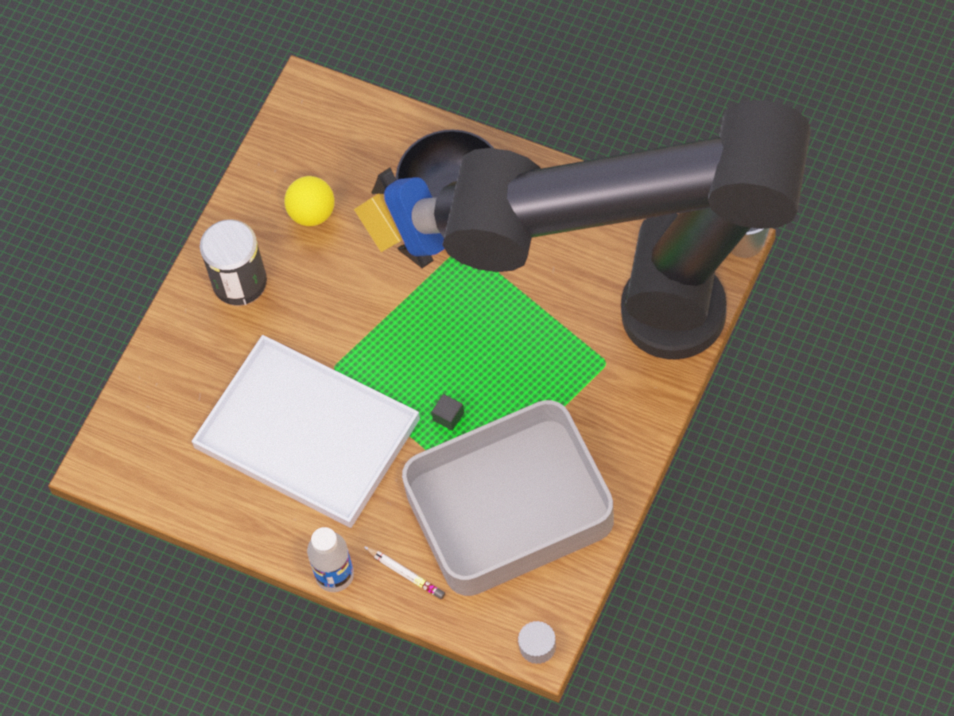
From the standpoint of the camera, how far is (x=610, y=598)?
14.845 feet

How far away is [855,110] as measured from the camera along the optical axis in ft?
16.061

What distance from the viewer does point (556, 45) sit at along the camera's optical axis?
4.998 meters

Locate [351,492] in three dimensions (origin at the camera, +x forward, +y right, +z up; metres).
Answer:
(3.624, -0.160, -0.172)

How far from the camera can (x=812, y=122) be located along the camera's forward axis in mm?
4891

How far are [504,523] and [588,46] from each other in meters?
1.604

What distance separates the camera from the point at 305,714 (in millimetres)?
4473

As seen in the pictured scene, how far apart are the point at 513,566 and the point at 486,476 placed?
0.486ft

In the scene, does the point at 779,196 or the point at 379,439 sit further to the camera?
the point at 379,439

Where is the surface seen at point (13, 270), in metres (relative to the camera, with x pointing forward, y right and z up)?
(4.871, -0.797, 0.150)

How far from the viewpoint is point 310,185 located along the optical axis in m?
3.759

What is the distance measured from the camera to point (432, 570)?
3572 millimetres

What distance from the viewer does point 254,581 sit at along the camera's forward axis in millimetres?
4581

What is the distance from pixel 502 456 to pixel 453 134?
18.33 inches

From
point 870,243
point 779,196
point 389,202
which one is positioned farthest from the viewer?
point 870,243

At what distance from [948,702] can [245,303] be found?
1.373 meters

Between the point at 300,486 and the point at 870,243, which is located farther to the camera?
the point at 870,243
